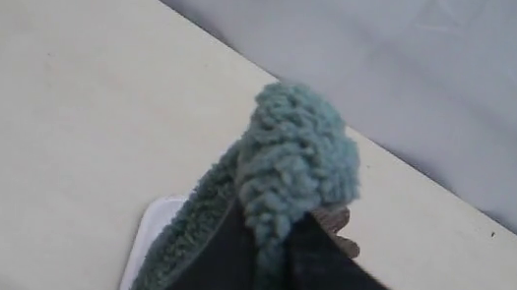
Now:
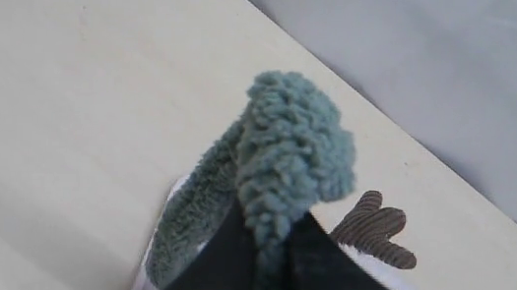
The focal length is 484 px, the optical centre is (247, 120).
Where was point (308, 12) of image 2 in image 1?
[261, 36]
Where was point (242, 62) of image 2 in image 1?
[204, 89]
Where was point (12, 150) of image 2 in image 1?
out of view
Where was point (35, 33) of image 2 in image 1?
[3, 85]
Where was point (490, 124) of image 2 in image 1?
[441, 122]
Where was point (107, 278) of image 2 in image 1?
out of view
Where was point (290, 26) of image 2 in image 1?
[246, 50]
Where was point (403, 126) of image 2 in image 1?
[363, 132]
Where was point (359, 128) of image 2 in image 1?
hidden
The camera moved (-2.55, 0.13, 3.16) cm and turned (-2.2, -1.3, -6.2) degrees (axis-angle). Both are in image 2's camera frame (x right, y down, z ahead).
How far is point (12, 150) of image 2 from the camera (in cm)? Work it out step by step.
In image 1: out of view, so can't triangulate
Depth by eye ~ 35.3 cm
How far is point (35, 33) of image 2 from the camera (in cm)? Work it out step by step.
In image 1: (3, 85)
Lens distortion: small
Without the rotation = (3, 85) rotated by (2.2, 1.3, 6.2) degrees = (22, 41)
Parallax in x = 22 - 35 = -13 px
Pixels from centre = 22 - 247 = -225 px
Depth = (focal length * move right - pixels from centre * move ahead) / parallax = (484 * (-2.55) - (-225) * 3.16) / (-13) = (-1234.2 - (-711)) / (-13) = -523.2 / (-13) = 40.2 cm
